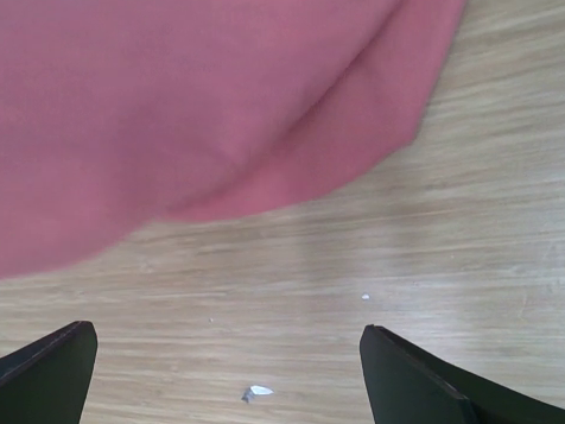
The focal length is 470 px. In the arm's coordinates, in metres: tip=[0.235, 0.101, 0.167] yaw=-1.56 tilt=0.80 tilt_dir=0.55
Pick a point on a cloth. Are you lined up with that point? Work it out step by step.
Cloth: pixel (158, 121)
Where the gripper would land if lowered vertically: (347, 259)
Gap right in the picture ≈ -0.125 m
Gap up in the picture ≈ 0.084 m
Picture right, in the arm's axes = (cos(yaw), sin(yaw)) = (cos(-1.56), sin(-1.56)) = (0.011, -1.000)
Picture up, in the arm's axes = (-sin(yaw), cos(yaw)) = (1.000, 0.011)
Move = gap right × picture right + gap up × picture up = -0.125 × (0.011, -1.000) + 0.084 × (1.000, 0.011) = (0.083, 0.126) m
Goal = tip + move = (0.235, 0.101) + (0.083, 0.126) = (0.318, 0.227) m
Length of the move = √(0.083² + 0.126²) = 0.151 m
Lined up (within 0.02 m)? 0.151 ≥ 0.02, so no
